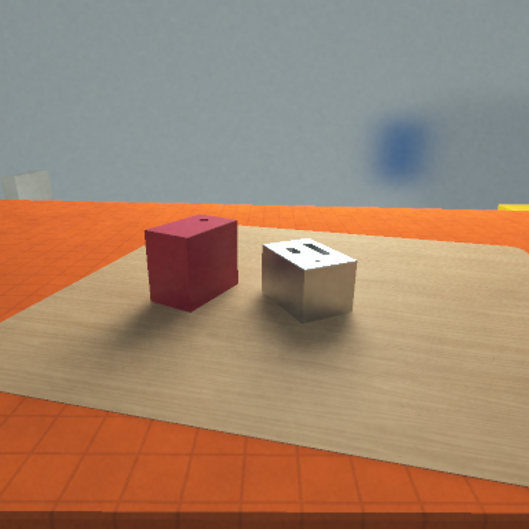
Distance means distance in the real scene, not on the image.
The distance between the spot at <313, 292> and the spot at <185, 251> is 10.9 centimetres.
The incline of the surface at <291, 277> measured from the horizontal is 90 degrees.
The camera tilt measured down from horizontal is 20 degrees.
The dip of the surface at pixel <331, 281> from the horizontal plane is 90 degrees.
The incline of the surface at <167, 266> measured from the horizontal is 90 degrees.
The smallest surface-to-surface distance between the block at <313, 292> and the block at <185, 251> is 3.0 centimetres.
